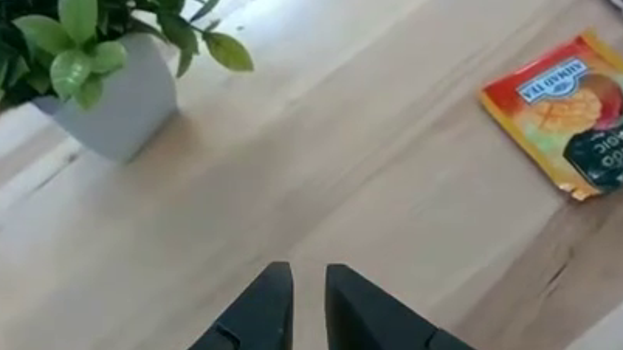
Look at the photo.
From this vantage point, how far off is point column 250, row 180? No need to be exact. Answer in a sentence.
I'd estimate 11 inches.
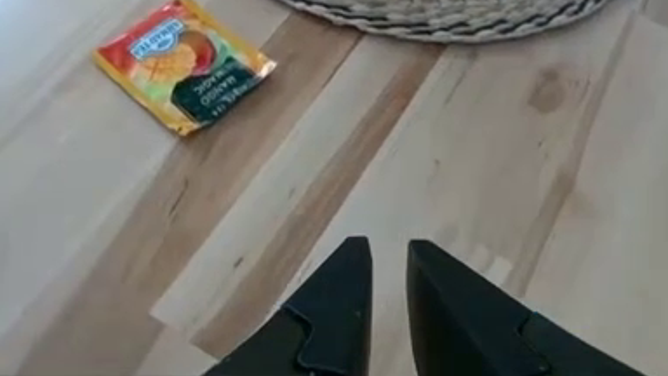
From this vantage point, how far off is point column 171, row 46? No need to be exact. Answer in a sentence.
I'd estimate 12 inches.
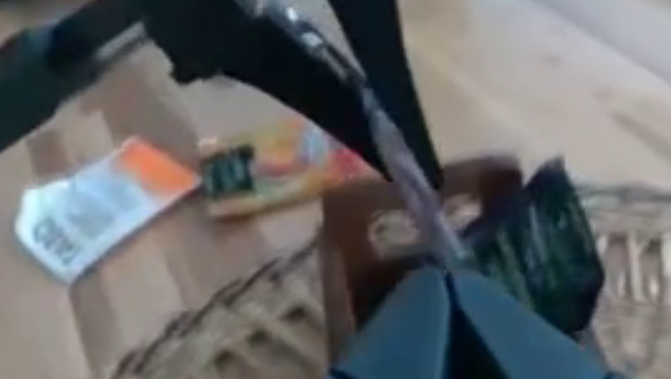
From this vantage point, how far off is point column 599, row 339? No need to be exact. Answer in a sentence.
I'd estimate 12 inches.
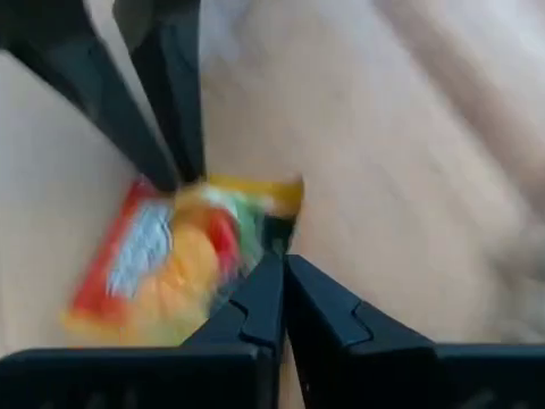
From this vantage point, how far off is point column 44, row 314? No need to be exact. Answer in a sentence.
I'd estimate 5 inches.
